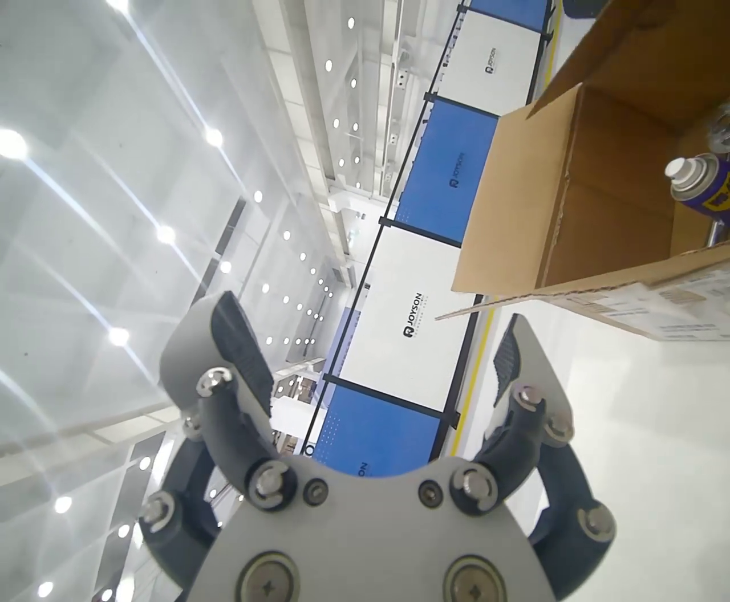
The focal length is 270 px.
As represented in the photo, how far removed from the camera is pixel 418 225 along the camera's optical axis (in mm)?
2471

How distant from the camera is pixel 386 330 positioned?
232.5cm

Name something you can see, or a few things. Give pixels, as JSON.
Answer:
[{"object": "can", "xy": [692, 175]}]

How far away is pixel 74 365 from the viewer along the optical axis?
6339 mm

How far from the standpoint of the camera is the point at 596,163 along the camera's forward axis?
1.064ft

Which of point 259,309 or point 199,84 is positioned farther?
point 259,309

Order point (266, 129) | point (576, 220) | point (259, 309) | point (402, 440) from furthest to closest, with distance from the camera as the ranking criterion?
point (259, 309) → point (266, 129) → point (402, 440) → point (576, 220)

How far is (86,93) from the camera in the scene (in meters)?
4.641

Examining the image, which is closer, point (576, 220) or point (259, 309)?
point (576, 220)

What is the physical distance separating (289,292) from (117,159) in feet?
28.867

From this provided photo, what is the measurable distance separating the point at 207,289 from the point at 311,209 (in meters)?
6.537

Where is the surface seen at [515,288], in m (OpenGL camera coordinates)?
(0.171, 0.016, -0.325)

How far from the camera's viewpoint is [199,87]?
659.6cm

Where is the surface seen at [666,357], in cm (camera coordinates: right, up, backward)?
(33.6, -6.5, -28.6)

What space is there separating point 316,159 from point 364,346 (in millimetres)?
11169

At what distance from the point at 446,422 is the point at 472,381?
409 mm

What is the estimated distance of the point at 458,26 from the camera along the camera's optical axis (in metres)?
2.832

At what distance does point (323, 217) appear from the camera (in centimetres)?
1418.2
